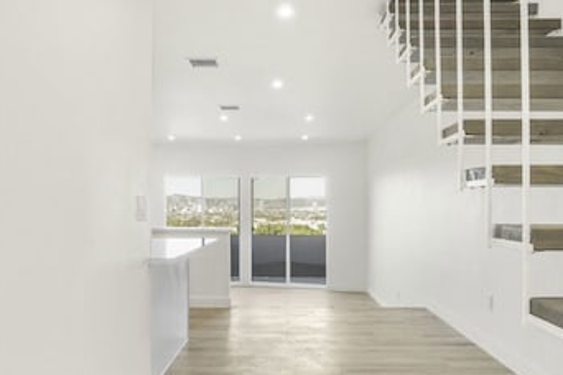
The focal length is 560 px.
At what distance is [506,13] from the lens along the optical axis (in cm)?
378

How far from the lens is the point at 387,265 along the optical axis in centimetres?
891

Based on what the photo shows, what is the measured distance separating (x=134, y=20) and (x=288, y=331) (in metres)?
3.57

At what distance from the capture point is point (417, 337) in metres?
4.99

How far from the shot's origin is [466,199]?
516 cm

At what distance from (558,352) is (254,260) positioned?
799cm

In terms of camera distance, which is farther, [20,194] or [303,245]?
[303,245]

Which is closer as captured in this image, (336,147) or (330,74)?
(330,74)

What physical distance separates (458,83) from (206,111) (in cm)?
523

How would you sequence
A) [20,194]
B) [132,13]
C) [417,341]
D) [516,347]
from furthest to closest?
1. [417,341]
2. [516,347]
3. [132,13]
4. [20,194]

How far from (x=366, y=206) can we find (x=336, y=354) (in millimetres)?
6473

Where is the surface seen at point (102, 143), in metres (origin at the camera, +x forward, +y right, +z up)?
(2.29, -0.72, 0.18)

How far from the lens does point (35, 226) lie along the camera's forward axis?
5.48 feet

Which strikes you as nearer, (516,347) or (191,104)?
(516,347)

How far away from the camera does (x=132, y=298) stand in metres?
2.65

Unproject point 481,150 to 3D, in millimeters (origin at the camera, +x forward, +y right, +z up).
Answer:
(5013, 1773, 326)

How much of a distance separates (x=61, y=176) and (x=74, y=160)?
0.43ft

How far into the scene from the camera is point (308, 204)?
36.1 ft

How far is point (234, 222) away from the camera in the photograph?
36.3 feet

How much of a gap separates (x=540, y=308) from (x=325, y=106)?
5.77m

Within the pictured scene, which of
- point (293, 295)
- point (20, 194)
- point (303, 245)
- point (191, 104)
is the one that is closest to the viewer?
point (20, 194)

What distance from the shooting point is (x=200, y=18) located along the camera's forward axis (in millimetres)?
3984

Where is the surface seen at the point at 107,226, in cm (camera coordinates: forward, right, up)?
(233, -72, -16)
